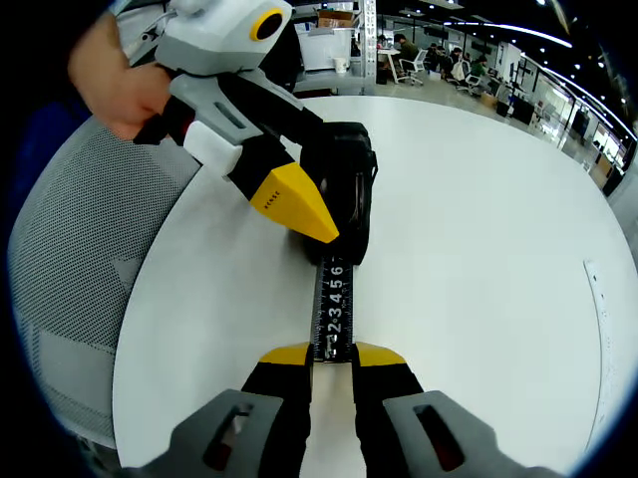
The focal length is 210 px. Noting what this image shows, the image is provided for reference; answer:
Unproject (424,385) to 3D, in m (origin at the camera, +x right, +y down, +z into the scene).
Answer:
(0.063, 0.092, 0.104)

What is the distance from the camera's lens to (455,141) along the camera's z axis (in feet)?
0.871

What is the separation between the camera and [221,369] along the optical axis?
0.388 ft

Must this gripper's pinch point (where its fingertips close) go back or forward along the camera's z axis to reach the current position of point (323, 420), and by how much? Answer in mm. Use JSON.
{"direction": "back", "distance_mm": 28}

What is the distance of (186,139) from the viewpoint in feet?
0.252

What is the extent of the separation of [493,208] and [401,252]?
0.454 feet

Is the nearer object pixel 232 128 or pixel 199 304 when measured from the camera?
pixel 232 128

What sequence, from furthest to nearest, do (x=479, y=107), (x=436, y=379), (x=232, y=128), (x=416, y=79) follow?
(x=416, y=79)
(x=479, y=107)
(x=436, y=379)
(x=232, y=128)

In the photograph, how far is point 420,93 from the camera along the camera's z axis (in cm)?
263.4

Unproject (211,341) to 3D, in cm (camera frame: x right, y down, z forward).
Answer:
(-8.7, 7.4, 13.1)

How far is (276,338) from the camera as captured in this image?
0.132 m

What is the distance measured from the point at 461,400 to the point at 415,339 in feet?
0.203

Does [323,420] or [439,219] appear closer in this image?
[323,420]

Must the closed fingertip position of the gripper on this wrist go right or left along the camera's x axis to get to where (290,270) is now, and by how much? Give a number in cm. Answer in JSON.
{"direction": "left", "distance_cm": 3.2}

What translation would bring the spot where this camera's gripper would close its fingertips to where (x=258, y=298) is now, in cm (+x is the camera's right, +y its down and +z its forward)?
(-5.5, -2.1, 2.5)

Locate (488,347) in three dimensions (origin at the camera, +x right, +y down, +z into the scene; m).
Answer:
(0.121, 0.077, 0.109)

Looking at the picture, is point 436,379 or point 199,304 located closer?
point 436,379

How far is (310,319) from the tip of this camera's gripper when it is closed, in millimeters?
23

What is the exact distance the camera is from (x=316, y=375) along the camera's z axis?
116 millimetres

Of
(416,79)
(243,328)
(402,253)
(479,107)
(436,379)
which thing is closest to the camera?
(436,379)

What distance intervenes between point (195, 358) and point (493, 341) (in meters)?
0.228

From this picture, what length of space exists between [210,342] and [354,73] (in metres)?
1.137

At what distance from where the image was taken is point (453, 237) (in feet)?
0.545

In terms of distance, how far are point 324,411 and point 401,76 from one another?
4.705 m

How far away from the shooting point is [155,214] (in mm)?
222

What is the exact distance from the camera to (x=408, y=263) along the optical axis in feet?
0.513

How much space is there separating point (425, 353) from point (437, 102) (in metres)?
3.588
